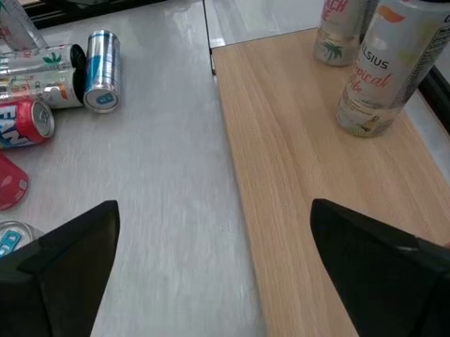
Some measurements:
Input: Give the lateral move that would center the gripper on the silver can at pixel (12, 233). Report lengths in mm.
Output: Laterally, the silver can at pixel (12, 233) lies away from the gripper tips by 152 mm left.
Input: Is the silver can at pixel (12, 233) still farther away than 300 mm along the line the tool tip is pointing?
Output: No
